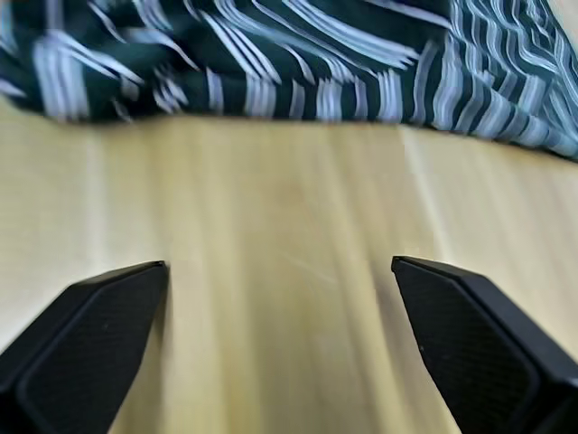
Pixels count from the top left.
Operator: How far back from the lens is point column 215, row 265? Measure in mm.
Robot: About 114 mm.
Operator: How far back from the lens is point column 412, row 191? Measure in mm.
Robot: About 157 mm.
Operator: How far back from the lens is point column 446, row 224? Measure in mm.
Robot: About 158 mm.
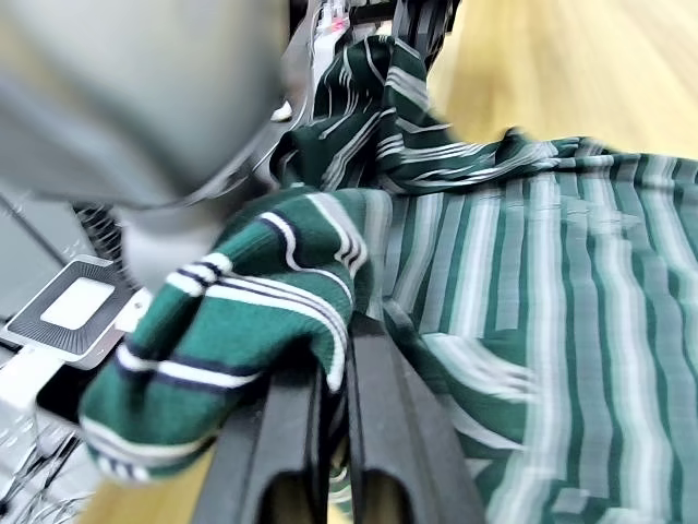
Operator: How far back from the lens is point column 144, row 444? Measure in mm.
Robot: About 62 mm.
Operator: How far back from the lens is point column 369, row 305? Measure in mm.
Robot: About 111 mm.
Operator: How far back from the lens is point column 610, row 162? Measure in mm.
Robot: About 226 mm.
